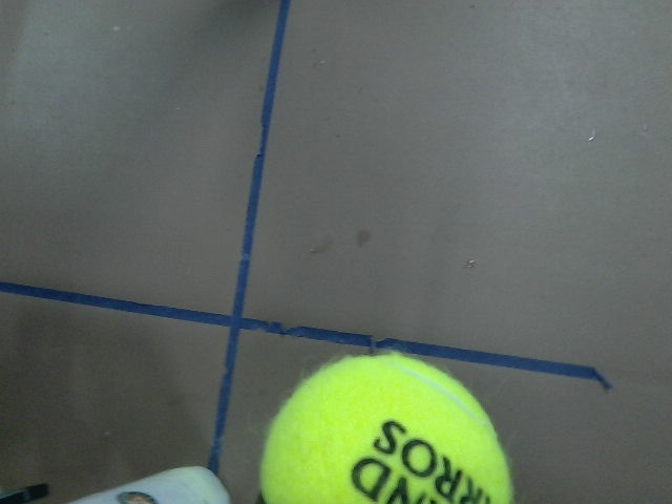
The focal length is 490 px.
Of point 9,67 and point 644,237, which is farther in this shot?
point 9,67

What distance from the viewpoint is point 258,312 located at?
1.462ft

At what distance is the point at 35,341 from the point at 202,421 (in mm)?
195

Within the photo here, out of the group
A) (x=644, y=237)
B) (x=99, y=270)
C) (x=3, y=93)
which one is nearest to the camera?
(x=644, y=237)

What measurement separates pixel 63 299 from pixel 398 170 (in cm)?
35.4

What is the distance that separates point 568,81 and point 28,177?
1.789 ft

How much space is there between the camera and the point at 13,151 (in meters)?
0.53

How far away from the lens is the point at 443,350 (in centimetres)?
41.1

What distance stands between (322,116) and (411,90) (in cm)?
8.6

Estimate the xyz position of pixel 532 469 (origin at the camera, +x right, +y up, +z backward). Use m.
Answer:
(0.155, -0.174, -0.383)

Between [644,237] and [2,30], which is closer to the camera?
[644,237]

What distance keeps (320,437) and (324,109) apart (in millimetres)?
377

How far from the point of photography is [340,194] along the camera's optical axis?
0.45m

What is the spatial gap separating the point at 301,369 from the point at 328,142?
211 millimetres

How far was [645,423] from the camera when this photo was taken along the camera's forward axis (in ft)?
1.23

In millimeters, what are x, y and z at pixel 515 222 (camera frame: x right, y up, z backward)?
(153, 24, -418)

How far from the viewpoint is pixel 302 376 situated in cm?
42.9

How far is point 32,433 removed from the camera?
1.530 feet

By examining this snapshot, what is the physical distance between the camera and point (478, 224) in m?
0.42

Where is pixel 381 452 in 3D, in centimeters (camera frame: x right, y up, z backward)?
(1.2, -5.6, -13.6)

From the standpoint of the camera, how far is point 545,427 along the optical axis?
0.39 meters

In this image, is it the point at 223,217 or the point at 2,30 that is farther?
the point at 2,30

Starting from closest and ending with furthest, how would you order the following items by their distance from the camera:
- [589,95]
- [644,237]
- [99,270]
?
[644,237] < [589,95] < [99,270]
